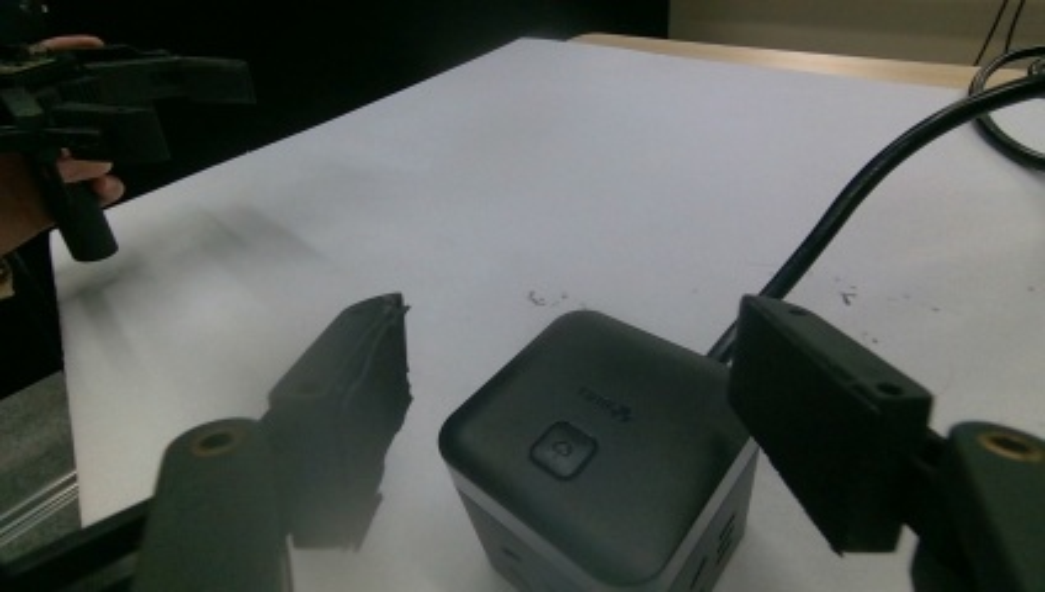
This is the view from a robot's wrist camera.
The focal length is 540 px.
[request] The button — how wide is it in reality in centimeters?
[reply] Around 1.0 cm
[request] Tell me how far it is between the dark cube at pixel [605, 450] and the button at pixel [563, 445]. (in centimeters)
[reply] Around 0.9 cm
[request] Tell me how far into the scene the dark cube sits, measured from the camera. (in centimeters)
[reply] Around 11.4 cm
